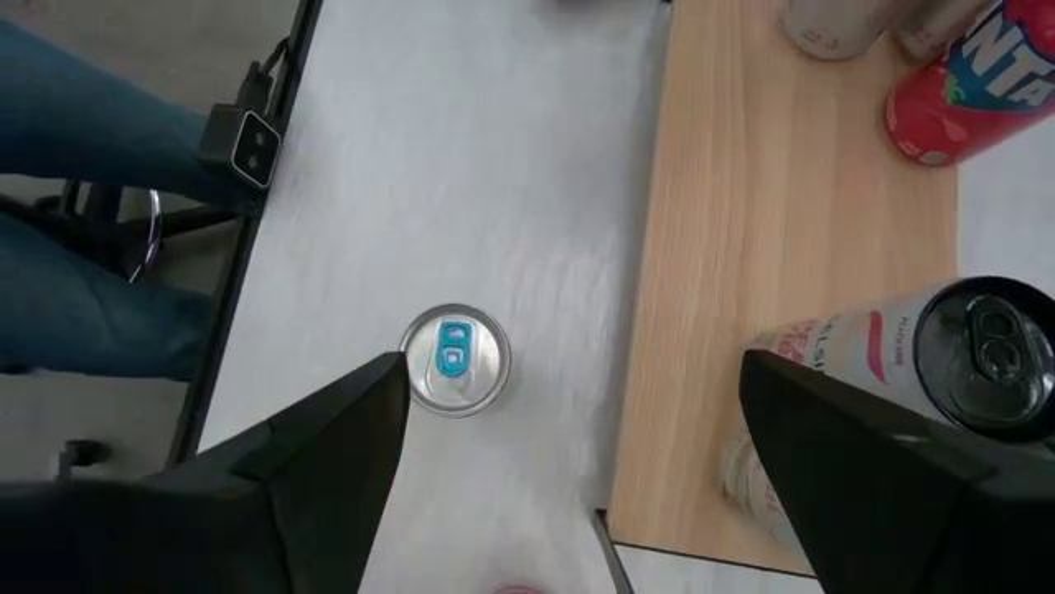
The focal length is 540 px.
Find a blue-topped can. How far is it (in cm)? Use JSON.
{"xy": [455, 344], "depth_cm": 24.3}
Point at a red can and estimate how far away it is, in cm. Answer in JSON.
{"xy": [976, 96], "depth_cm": 27.7}
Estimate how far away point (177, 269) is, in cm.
125.2
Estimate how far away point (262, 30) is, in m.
1.339
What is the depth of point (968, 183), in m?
0.388
